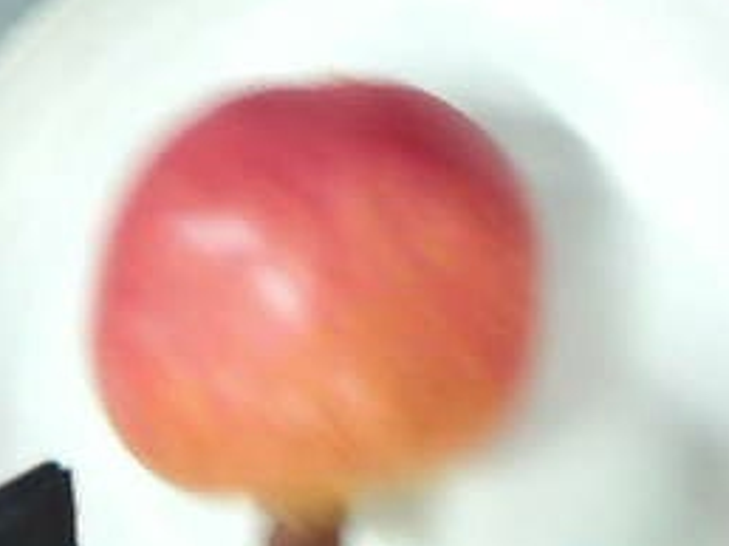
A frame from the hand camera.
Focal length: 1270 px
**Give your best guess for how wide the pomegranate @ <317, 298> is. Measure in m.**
0.078 m

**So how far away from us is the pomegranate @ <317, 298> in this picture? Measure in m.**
0.197 m

